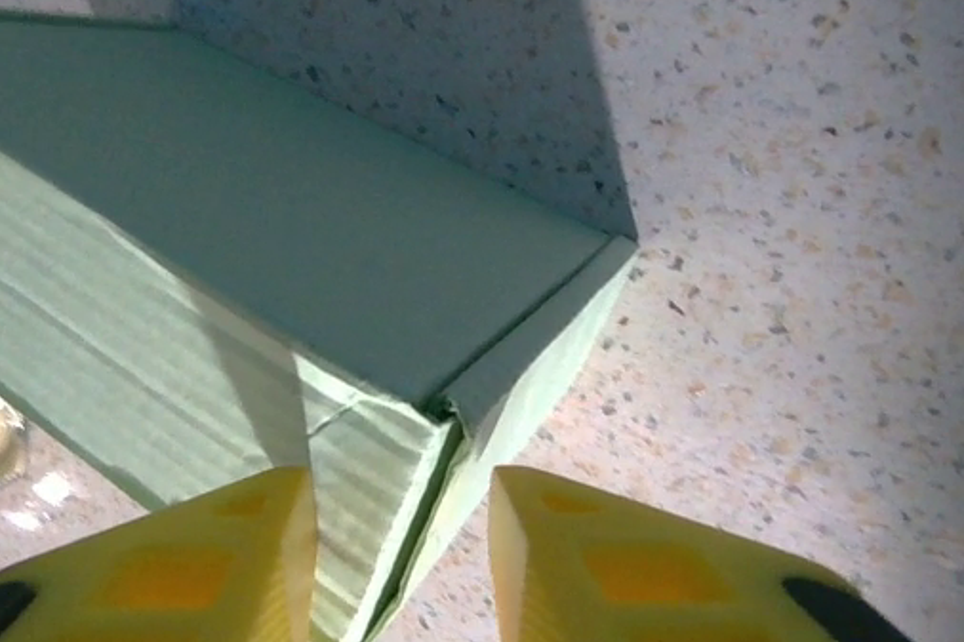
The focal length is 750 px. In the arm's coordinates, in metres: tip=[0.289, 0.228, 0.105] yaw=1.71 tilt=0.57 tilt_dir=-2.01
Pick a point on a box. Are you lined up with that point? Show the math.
Box: pixel (239, 210)
Where the gripper would land: (402, 503)
Offset right in the image ≈ -0.036 m
Offset up in the image ≈ 0.033 m
Image right, in the arm's axes = (cos(yaw), sin(yaw)) = (cos(1.71), sin(1.71)) = (-0.139, 0.990)
Image up, in the arm's axes = (-sin(yaw), cos(yaw)) = (-0.990, -0.139)
Move = offset right · image right + offset up · image up = -0.036 · (-0.139, 0.990) + 0.033 · (-0.990, -0.139) = (-0.028, -0.040) m
Target = tip + move = (0.289, 0.228) + (-0.028, -0.040) = (0.261, 0.188) m
Length of the move = √((-0.028)² + (-0.040)²) = 0.049 m
Lined up (within 0.02 m)? 0.049 ≥ 0.02, so no
